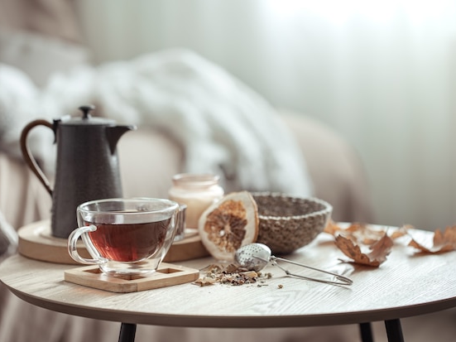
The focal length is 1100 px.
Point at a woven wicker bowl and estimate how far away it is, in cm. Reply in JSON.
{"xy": [290, 220], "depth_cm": 134.3}
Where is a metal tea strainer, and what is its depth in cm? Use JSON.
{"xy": [265, 257], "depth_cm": 128.0}
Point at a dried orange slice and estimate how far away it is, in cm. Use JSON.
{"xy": [229, 224], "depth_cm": 134.6}
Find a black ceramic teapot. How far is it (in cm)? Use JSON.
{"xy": [79, 165], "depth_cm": 138.3}
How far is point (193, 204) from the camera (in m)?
1.432
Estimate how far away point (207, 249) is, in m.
1.360
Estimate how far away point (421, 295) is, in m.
1.176
